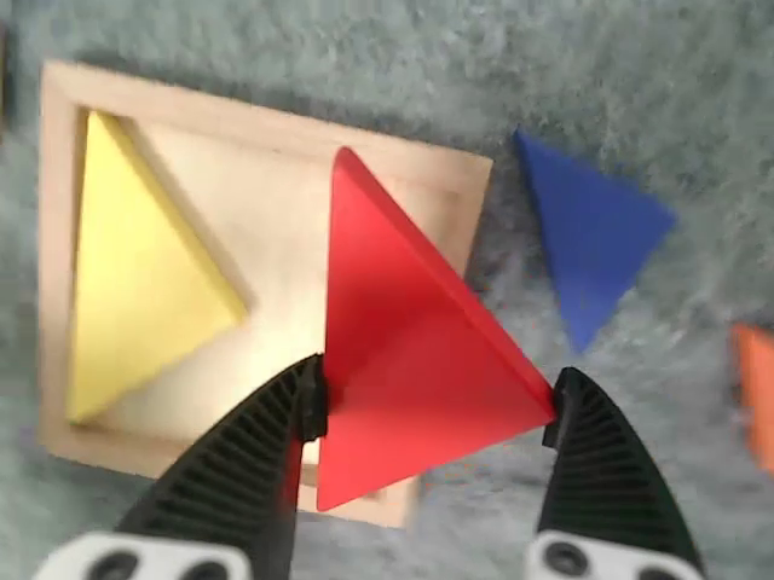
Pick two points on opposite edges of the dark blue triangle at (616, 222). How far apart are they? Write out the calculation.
Physical size ≈ 3.3 cm
Edges: (542, 242), (667, 209)
Apparent size = √((667 − 542)² + (242 − 209)²) = 129 px
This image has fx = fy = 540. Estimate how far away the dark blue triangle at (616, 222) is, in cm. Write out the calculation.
Distance = focal length × physical size ÷ apparent size = 540 × 3.3 ÷ 129 = 13.8 cm
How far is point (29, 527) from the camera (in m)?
0.201
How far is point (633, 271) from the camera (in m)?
0.151
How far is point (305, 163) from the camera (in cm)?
15.1
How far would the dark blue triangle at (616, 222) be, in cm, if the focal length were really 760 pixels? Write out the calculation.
Distance = focal length × physical size ÷ apparent size = 760 × 3.3 ÷ 129 = 19.4 cm
